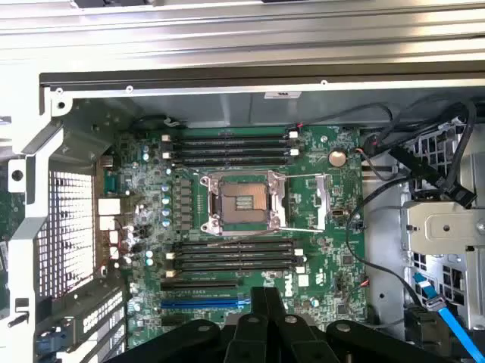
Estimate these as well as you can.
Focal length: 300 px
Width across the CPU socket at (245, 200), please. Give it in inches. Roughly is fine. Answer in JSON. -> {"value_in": 3}
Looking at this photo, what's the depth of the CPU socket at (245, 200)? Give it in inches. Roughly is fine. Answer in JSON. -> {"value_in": 14}
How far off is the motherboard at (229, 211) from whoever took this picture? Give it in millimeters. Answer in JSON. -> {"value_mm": 356}
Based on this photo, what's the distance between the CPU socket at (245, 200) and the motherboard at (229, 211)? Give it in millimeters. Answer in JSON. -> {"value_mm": 23}
